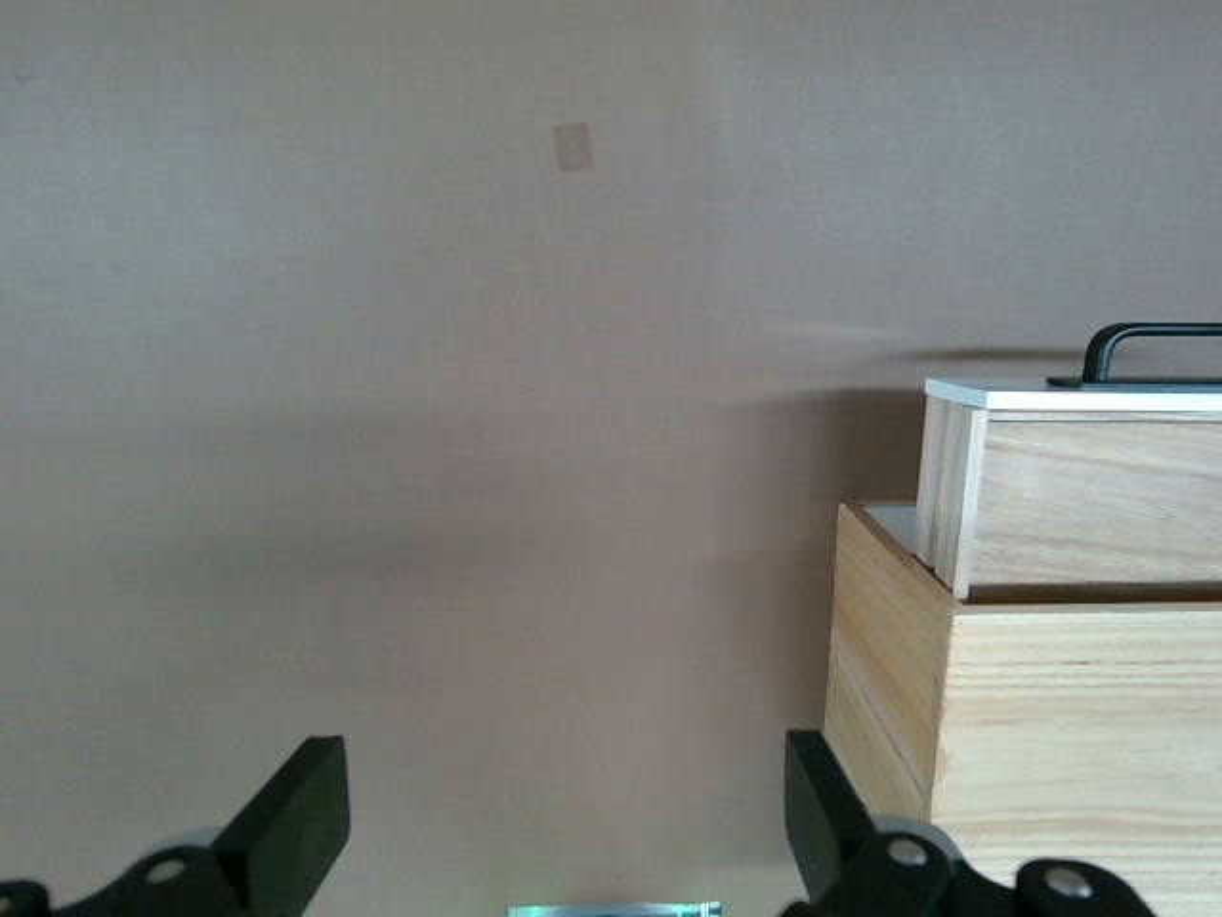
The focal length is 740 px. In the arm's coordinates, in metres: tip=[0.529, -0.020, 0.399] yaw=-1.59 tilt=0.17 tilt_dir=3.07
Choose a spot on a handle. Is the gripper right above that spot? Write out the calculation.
Handle: pixel (1096, 363)
Going straight down, the gripper lands at: (607, 414)
Gap right in the picture ≈ 0.292 m
Gap up in the picture ≈ 0.046 m
Picture right, in the arm's axes = (cos(yaw), sin(yaw)) = (cos(-1.59), sin(-1.59)) = (-0.019, -1.000)
Picture up, in the arm's axes = (-sin(yaw), cos(yaw)) = (1.000, -0.019)
Move = gap right × picture right + gap up × picture up = 0.292 × (-0.019, -1.000) + 0.046 × (1.000, -0.019) = (0.040, -0.293) m
Goal = tip + move = (0.529, -0.020) + (0.040, -0.293) = (0.569, -0.313) m
Length of the move = √(0.040² + (-0.293)²) = 0.296 m
Lined up (within 0.02 m)? 0.296 ≥ 0.02, so no
